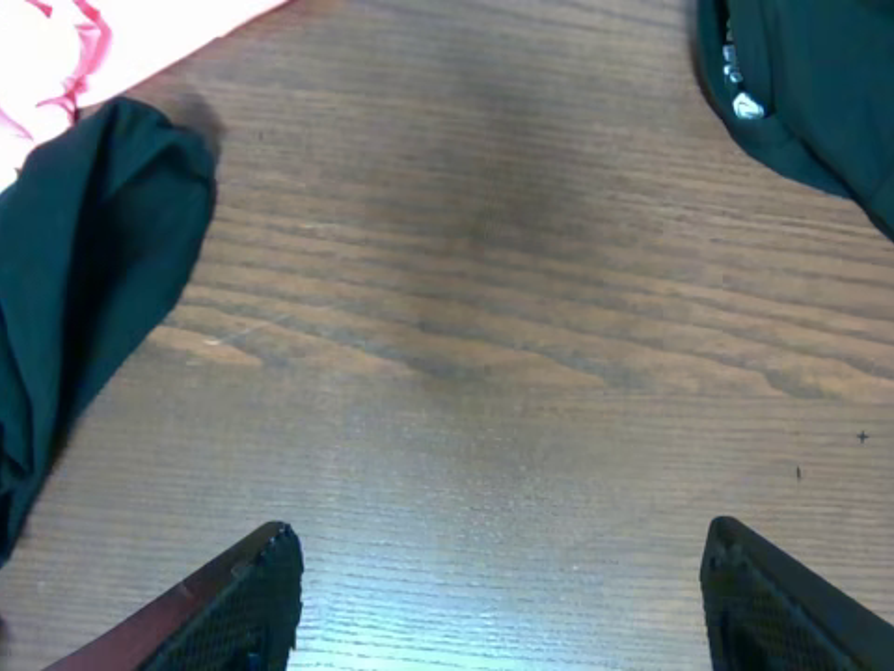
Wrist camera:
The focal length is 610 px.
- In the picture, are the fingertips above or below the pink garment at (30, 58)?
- Below
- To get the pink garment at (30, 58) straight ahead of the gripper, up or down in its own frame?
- Up
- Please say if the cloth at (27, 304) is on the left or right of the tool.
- Left
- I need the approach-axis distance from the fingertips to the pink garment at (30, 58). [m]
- About 0.222m
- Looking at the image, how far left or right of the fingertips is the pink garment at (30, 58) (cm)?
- 20.3cm left
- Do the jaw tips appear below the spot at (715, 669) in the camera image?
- No
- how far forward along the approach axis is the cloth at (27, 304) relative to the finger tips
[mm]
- About 129mm
